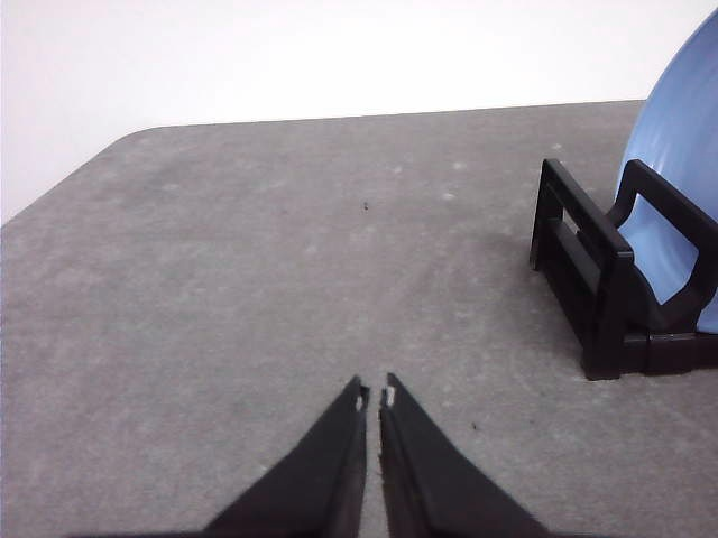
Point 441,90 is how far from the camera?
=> 27.1 inches or so.
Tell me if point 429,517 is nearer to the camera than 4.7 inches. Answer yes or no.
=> Yes.
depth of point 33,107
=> 28.1 inches or so.
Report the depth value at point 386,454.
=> 3.9 inches or so.
